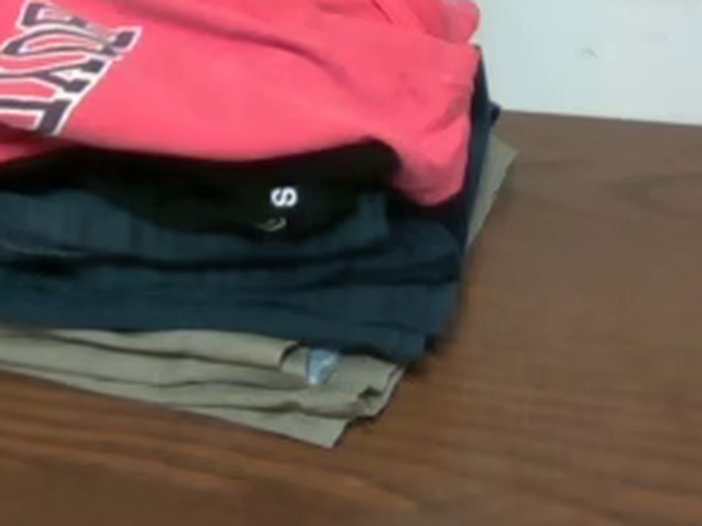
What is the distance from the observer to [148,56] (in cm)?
35.8

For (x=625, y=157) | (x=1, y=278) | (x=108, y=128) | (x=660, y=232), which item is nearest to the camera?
(x=108, y=128)

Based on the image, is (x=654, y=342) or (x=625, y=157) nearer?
(x=654, y=342)

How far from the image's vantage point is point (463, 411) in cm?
36.0

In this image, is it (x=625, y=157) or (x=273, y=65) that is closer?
(x=273, y=65)

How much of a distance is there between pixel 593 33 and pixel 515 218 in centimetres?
16.1

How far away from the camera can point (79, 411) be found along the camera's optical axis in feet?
1.195

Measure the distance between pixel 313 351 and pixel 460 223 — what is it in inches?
3.30

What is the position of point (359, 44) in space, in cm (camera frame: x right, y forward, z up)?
(0.4, 36.5, 8.5)

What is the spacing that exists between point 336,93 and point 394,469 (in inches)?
5.50

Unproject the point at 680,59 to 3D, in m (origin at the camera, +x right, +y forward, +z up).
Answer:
(0.206, 0.570, 0.128)

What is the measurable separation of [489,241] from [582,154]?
0.121 m

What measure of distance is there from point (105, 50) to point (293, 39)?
0.070m

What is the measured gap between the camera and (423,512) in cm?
31.8

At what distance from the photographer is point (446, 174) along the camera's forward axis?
0.361m

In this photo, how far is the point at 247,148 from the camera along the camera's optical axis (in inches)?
13.39

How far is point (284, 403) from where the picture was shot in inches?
13.77

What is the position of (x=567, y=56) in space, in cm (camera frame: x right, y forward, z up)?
(13.8, 58.4, 13.1)

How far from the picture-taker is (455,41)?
0.396 m

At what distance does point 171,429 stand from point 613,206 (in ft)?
0.874

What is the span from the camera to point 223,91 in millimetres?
349

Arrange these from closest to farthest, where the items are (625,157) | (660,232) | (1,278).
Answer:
(1,278), (660,232), (625,157)

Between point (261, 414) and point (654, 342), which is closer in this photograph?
point (261, 414)
